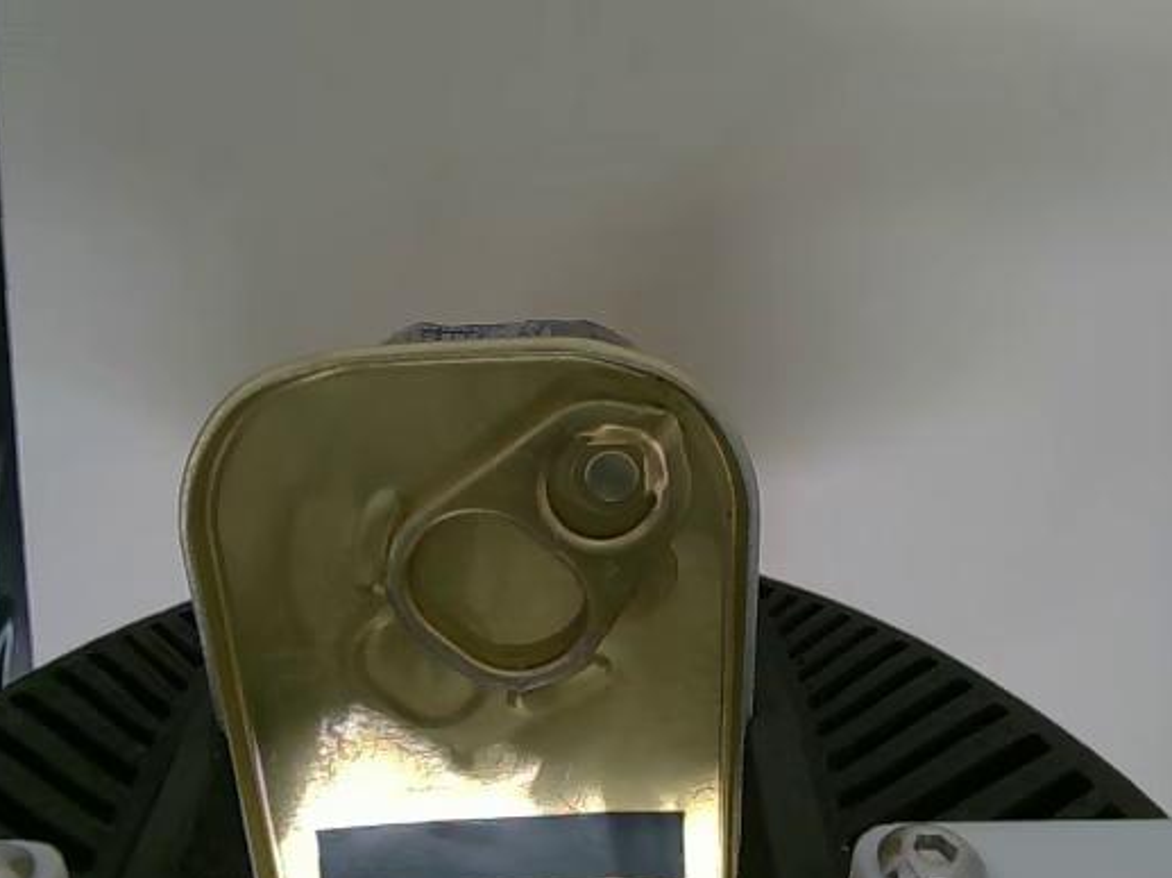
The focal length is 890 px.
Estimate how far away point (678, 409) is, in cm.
8.2
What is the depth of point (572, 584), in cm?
8.6
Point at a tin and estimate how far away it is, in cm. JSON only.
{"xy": [502, 749], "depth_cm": 8.9}
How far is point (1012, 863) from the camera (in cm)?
6.3
